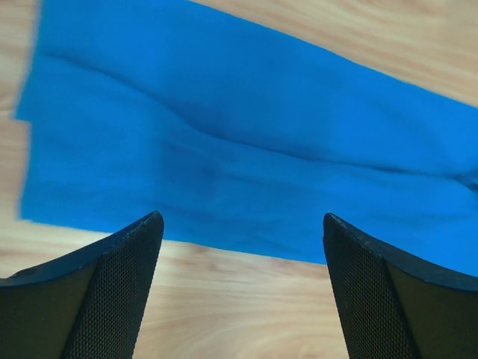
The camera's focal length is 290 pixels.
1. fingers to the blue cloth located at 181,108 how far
About 13.0 cm.
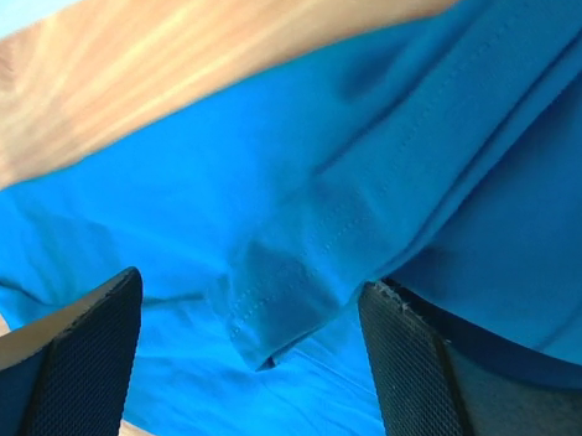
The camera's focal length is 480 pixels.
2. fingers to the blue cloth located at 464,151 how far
About 7.2 cm.
